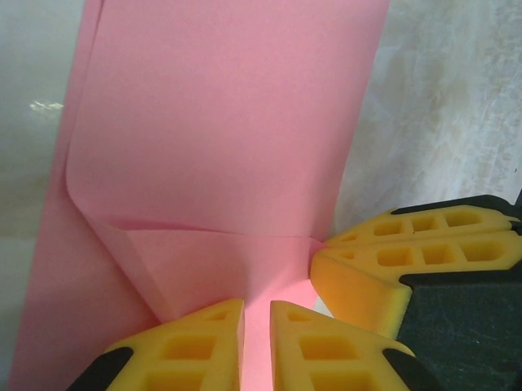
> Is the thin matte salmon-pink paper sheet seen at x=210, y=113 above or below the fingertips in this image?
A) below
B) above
B)
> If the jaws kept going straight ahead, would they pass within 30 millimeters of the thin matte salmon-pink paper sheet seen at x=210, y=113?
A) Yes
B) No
B)
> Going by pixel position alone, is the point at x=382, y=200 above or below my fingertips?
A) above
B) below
A)
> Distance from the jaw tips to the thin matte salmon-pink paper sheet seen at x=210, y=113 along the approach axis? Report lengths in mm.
9 millimeters
